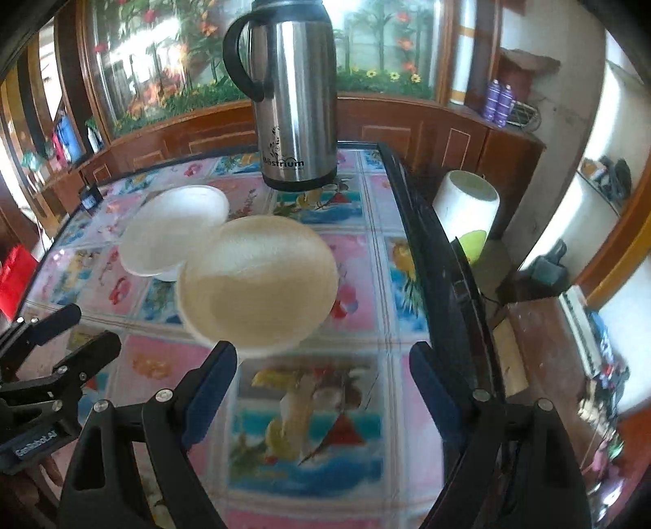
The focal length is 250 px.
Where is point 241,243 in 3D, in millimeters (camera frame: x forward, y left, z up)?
(245, 83, 32)

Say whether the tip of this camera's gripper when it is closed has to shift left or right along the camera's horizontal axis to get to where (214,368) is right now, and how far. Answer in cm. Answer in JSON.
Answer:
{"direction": "left", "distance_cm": 4.3}

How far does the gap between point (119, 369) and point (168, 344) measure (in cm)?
7.7

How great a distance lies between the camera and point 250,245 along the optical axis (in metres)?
0.249

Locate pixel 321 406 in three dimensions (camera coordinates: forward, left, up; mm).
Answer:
(185, 1, -107)

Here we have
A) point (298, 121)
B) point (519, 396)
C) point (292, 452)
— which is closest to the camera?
point (292, 452)

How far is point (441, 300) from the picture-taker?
0.781 ft

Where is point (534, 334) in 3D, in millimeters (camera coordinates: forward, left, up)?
(591, -699, -196)

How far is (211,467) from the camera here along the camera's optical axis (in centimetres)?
14.7

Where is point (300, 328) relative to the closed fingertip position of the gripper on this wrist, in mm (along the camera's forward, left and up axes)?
(57, 18, -4)

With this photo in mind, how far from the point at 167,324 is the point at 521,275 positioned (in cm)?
132.5

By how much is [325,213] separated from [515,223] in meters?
1.416

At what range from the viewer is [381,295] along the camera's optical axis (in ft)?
0.818

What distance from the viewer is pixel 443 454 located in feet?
0.493

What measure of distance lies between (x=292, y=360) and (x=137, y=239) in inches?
9.76

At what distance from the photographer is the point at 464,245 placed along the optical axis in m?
0.983

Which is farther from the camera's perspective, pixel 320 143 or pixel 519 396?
pixel 519 396

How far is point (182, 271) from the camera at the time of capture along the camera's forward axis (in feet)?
0.667

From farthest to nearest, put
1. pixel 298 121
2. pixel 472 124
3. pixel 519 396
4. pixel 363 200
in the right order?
pixel 472 124
pixel 519 396
pixel 363 200
pixel 298 121

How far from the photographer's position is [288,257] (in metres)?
0.252

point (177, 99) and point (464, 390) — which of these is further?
point (177, 99)

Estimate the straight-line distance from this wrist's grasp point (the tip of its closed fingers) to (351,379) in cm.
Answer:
9.0

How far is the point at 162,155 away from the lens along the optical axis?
3.379 ft

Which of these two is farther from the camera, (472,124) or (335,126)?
(472,124)

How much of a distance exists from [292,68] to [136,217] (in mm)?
273

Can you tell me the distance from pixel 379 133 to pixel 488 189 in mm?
551

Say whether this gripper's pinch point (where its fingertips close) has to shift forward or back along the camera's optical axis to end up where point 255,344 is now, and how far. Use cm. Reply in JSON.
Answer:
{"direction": "forward", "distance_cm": 4.5}
